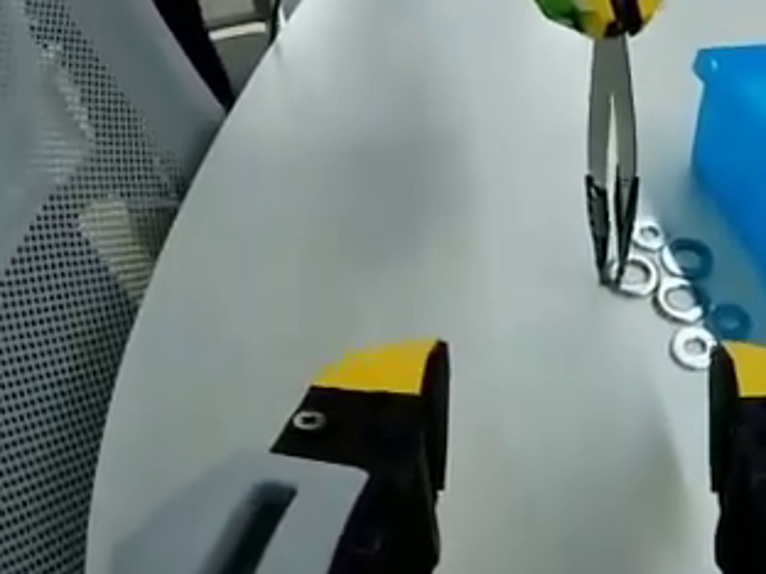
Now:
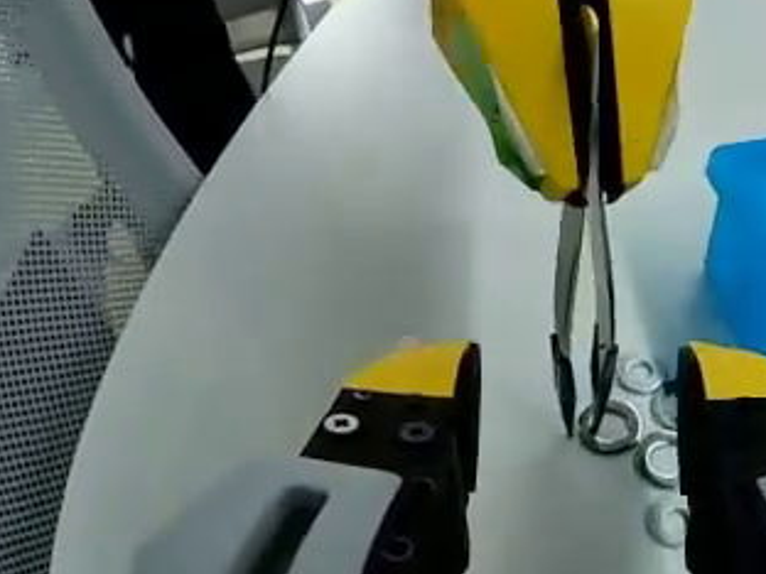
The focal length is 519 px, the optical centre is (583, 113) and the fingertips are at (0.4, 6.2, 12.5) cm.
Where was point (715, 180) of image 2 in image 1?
[701, 72]
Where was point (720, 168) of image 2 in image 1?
[705, 64]
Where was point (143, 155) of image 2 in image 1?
[173, 96]
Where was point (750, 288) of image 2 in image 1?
[734, 173]
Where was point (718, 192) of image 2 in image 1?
[703, 81]
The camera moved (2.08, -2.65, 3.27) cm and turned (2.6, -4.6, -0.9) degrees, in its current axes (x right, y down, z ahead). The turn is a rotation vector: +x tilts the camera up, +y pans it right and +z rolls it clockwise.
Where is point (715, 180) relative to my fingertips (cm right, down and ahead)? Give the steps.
In image 1: (701, 72)
Lens distortion: small
Corrected for the turn = (701, 72) rotated by (-2.6, 4.6, 0.9) degrees = (746, 97)
Parallax in y = 97 - 180 = -83 px
Pixels from centre = 97 - 113 = -16 px
Depth = (focal length * move down - pixels from centre * move ahead) / parallax = (519 * (-2.65) - (-16) * 3.27) / (-83) = (-1375.35 - (-52.32)) / (-83) = -1323.03 / (-83) = 15.9 cm
Right of the camera = (x - centre x) * depth / focal length = (715 - 583) * 15.9 / 519 = 4.0 cm
Down from the camera = (y - centre y) * depth / focal length = (180 - 113) * 15.9 / 519 = 2.1 cm
Offset = (right, down, depth) - fingertips = (4.0, 2.1, 15.9) - (0.4, 6.2, 12.5) = (3.6, -4.1, 3.4) cm
Is that point where the fingertips would close? no
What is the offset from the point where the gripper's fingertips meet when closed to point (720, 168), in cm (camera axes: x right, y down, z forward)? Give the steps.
In image 1: (705, 64)
Lens distortion: small
Corrected for the turn = (705, 64) rotated by (-2.6, 4.6, 0.9) degrees = (750, 89)
Parallax in y = 89 - 168 = -79 px
Pixels from centre = 89 - 113 = -24 px
Depth = (focal length * move down - pixels from centre * move ahead) / parallax = (519 * (-2.65) - (-24) * 3.27) / (-79) = (-1375.35 - (-78.48)) / (-79) = -1296.87 / (-79) = 16.4 cm
Right of the camera ≈ 4.5 cm
Down from the camera ≈ 1.8 cm
Offset = (right, down, depth) - fingertips = (4.5, 1.8, 16.4) - (0.4, 6.2, 12.5) = (4.1, -4.4, 3.9) cm
Is that point where the fingertips would close? no
